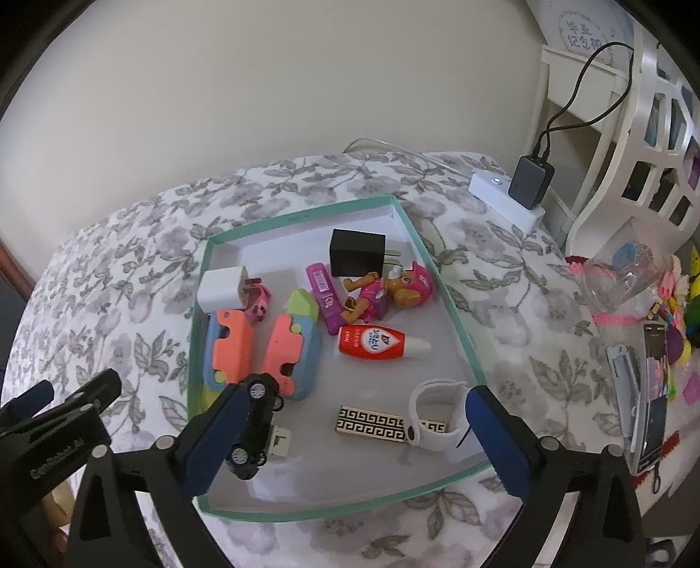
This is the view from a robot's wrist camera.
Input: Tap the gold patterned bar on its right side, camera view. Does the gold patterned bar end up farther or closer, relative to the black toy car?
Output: closer
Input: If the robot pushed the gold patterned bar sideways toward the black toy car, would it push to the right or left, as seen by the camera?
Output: left
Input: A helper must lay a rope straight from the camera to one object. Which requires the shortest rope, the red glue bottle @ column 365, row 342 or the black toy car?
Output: the black toy car
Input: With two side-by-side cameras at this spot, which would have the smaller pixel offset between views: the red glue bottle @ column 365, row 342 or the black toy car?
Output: the red glue bottle
